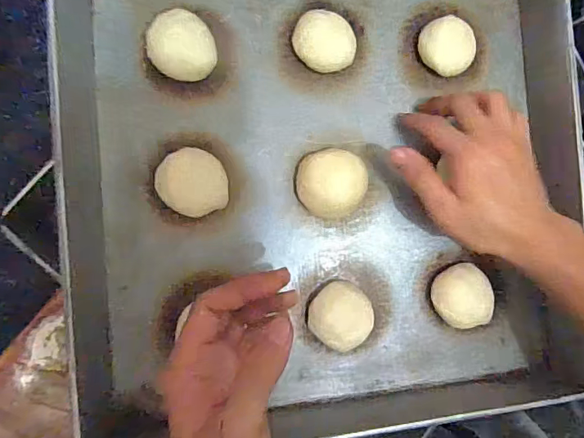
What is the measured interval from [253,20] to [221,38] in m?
0.033

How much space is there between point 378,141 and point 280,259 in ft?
0.462

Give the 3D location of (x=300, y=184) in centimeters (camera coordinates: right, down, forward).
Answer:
(0.9, -3.1, 40.2)

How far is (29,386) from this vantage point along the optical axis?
583 millimetres

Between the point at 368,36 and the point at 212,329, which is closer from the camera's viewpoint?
the point at 212,329

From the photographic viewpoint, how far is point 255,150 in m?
0.421

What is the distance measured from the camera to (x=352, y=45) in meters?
0.404

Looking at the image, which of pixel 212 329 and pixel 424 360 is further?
pixel 424 360

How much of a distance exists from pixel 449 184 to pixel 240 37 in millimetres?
223

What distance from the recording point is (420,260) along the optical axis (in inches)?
16.90

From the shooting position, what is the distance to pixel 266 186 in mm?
425

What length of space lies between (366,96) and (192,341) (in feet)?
0.871

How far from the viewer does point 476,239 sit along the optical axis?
342 millimetres

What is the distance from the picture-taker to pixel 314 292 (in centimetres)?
41.9

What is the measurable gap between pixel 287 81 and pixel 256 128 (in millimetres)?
52

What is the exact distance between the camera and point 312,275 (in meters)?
0.423

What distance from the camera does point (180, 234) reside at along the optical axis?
413 mm

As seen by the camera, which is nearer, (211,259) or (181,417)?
(181,417)

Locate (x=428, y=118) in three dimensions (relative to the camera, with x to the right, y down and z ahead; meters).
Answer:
(0.118, -0.087, 0.388)

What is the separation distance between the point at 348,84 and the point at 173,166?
0.173 m

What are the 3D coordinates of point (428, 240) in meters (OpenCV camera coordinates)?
(0.128, 0.020, 0.429)
